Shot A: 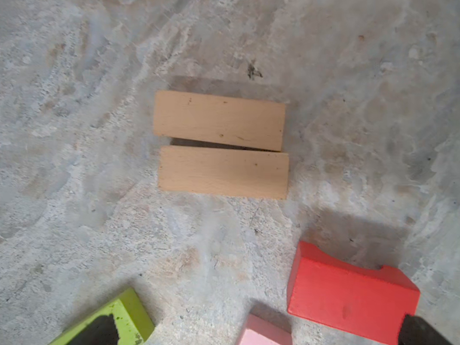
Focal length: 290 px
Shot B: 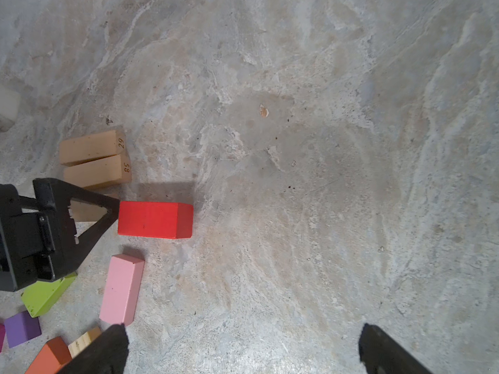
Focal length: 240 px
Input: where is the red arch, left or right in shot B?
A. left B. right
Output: A
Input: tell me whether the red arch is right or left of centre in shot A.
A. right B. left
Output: A
